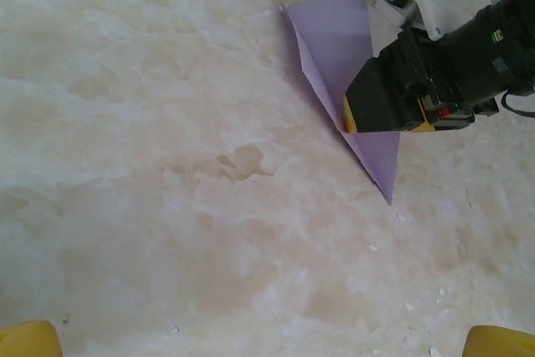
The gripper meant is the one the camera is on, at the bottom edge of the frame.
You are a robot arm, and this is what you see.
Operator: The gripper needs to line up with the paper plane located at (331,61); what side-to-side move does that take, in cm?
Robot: Right by 6.8cm
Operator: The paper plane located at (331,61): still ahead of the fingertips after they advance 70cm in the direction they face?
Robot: No
